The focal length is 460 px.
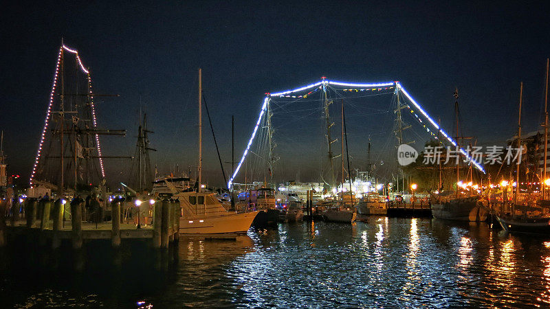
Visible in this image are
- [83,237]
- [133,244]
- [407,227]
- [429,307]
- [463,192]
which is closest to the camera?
[429,307]

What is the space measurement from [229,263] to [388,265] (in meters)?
8.54

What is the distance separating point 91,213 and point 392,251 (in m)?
19.7

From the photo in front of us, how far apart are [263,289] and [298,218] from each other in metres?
39.3

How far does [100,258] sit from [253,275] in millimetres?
8716

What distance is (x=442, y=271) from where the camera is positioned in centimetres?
2289

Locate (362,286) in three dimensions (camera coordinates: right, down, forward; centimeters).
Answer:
(370, 559, 1948)

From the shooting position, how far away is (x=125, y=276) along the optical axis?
20859 millimetres

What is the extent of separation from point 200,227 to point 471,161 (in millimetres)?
42966

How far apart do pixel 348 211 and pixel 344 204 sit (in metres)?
5.89

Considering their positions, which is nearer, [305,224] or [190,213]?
[190,213]

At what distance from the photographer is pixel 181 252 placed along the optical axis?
28.4 m

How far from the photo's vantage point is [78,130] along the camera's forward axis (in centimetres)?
4300

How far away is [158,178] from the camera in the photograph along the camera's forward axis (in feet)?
128

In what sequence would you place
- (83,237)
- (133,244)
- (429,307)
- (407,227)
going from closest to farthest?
(429,307), (83,237), (133,244), (407,227)

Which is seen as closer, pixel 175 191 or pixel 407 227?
pixel 175 191

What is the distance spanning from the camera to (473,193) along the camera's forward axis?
66.3 metres

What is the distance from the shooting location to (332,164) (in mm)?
69750

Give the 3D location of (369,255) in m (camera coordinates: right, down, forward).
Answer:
(5.81, 6.24, 28.39)

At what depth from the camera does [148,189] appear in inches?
1702

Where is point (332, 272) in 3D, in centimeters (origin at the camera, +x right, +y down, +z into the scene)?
(282, 578, 2264)

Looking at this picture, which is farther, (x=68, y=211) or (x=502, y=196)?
(x=502, y=196)

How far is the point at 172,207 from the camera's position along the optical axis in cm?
2548
